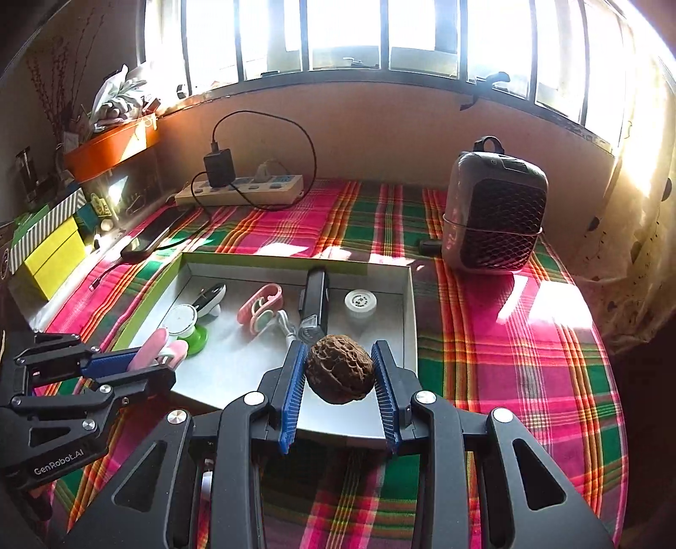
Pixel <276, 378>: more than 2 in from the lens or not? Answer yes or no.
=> Yes.
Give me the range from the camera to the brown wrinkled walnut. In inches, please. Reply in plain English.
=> Depth: 3.9 in.
